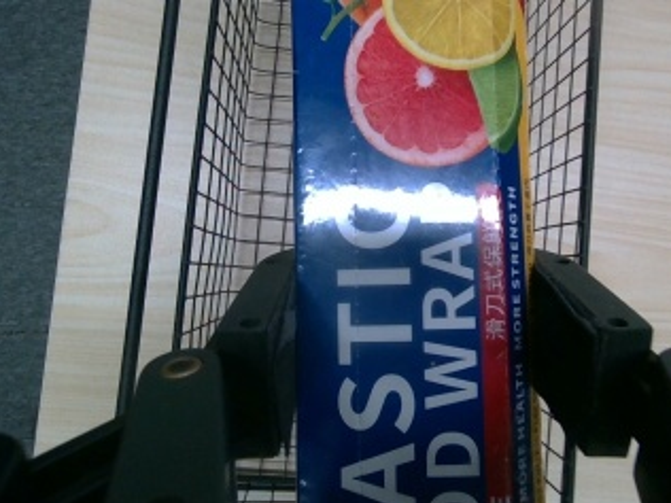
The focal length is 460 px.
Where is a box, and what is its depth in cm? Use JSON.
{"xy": [417, 431], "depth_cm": 8.4}
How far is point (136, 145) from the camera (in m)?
0.239
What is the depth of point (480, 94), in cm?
9.0
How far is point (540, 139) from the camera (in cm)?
25.5
